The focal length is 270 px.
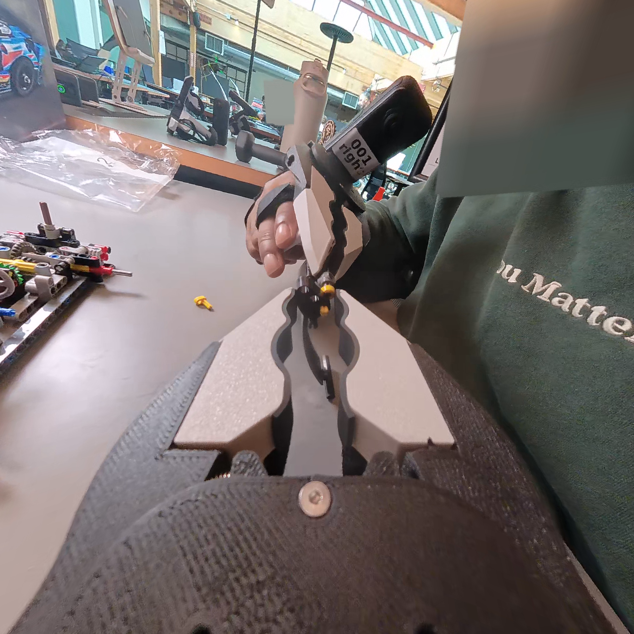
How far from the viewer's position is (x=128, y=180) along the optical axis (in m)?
0.440

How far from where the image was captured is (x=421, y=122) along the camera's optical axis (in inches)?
8.25

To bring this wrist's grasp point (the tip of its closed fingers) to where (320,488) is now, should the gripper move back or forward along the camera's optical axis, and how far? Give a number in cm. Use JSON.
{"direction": "back", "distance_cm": 10.0}

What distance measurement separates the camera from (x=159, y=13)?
15.737ft

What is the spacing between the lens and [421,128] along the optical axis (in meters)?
0.213

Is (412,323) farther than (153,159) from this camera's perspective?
No

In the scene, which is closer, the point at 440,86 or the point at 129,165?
the point at 129,165

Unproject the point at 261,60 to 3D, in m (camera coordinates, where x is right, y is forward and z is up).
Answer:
(-1.027, 4.881, 4.711)

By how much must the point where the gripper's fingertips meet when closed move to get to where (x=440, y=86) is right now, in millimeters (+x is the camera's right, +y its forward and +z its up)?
(2279, 4777, 4260)

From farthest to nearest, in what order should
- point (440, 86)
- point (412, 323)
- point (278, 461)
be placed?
point (440, 86)
point (412, 323)
point (278, 461)

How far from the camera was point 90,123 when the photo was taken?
1.672 feet

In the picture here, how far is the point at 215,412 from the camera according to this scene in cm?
7.0

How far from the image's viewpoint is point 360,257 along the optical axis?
1.238 ft

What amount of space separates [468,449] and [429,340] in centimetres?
24.1

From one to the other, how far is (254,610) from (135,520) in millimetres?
28

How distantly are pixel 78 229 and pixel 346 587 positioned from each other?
42.4 cm

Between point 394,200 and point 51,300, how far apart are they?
44.7 cm

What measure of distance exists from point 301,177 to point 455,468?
18.4 cm

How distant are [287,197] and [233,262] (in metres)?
0.188

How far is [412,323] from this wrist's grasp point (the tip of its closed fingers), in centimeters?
20.6

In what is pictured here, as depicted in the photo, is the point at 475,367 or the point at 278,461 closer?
the point at 278,461

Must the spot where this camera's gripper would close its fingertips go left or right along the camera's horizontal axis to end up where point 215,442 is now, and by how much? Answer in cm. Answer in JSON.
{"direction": "left", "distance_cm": 2.4}

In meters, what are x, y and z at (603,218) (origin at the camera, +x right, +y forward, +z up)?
(0.193, 0.180, 0.066)

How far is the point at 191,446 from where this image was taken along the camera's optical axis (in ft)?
0.207

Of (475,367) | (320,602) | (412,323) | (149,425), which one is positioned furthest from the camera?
(412,323)

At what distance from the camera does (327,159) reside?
9.10 inches

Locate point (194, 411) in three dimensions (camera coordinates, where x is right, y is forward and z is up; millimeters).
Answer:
(-33, 71, -25)
